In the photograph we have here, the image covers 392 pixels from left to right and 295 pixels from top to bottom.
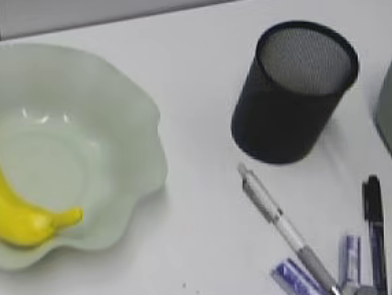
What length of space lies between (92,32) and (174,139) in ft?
0.48

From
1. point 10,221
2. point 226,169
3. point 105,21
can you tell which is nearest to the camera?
point 10,221

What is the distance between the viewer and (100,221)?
1.742 ft

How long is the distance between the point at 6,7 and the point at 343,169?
13.27 inches

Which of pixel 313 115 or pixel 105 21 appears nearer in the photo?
pixel 313 115

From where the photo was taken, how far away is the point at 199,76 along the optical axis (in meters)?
0.65

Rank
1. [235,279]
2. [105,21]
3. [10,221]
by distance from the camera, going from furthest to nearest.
[105,21] → [235,279] → [10,221]

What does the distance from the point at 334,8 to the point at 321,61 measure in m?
0.18

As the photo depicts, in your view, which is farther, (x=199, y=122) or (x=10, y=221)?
(x=199, y=122)

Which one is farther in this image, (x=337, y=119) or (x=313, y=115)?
(x=337, y=119)

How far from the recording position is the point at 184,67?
0.66 meters

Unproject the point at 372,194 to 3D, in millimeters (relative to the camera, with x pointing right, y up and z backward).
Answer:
(148, -40, -598)

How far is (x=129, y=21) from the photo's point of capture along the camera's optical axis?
0.68m

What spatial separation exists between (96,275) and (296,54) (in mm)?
241

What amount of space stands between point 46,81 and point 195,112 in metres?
0.14

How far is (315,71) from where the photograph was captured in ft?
1.86

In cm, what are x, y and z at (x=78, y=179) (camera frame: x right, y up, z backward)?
(-9.9, -2.6, -56.5)

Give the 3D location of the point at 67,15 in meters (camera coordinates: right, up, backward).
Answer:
(-0.125, 0.128, -0.655)

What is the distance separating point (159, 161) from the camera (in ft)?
1.77

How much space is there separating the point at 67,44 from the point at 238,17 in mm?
177

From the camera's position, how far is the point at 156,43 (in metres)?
0.67

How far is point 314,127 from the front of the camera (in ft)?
1.88

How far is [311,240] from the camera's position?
57.3 cm
